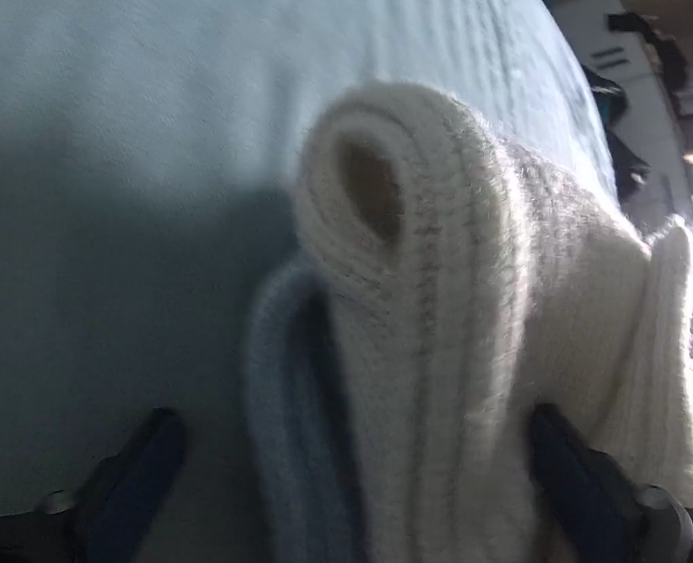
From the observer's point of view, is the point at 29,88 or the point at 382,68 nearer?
the point at 29,88

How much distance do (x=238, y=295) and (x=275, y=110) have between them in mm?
59

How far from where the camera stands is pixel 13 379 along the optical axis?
62 mm

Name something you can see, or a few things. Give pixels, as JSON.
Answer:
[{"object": "cream ribbed knit garment", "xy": [456, 308]}, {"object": "light blue bedspread", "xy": [77, 57]}]

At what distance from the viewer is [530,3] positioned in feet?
1.52

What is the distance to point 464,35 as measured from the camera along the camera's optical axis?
0.24 m

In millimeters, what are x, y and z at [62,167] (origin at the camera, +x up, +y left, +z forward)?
(25, 63, 74)

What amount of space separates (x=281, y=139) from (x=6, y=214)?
81 mm

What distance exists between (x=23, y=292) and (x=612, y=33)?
1781 millimetres

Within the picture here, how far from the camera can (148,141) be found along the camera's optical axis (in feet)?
0.29

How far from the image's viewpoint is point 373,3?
0.554ft

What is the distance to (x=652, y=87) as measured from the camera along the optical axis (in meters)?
1.04

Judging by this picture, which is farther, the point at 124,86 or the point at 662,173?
the point at 662,173

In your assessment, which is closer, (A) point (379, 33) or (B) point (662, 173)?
(A) point (379, 33)

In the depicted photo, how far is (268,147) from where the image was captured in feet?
0.38

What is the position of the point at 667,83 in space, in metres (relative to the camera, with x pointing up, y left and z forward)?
(0.803, -1.285, 1.161)

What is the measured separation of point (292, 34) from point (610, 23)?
1705 millimetres

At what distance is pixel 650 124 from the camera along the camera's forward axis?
3.471ft
